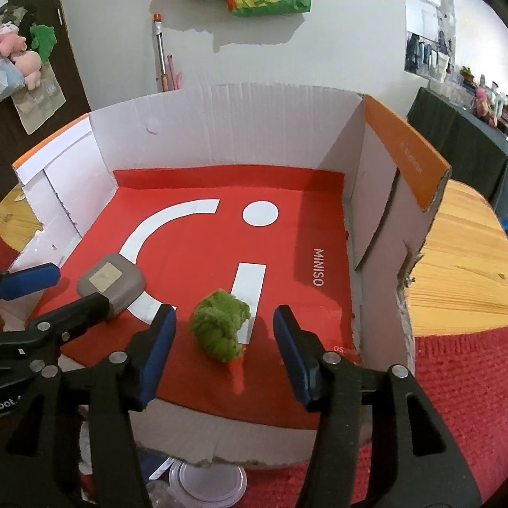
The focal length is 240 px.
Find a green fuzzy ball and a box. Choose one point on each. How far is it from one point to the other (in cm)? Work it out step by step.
Green fuzzy ball: at (219, 316), depth ≈ 12.7 cm
Box: at (180, 180), depth ≈ 24.7 cm
Gap across the image ≈ 11.8 cm
Depth gap = 24.7 − 12.7 = 12.0 cm
Distance = √(gap across the image² + depth gap²) = √(11.8² + 12.0²) = 16.8 cm
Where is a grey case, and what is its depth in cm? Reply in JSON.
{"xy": [115, 277], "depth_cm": 16.1}
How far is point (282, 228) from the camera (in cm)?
19.8
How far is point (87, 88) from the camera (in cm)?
106.2
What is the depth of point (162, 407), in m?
0.111
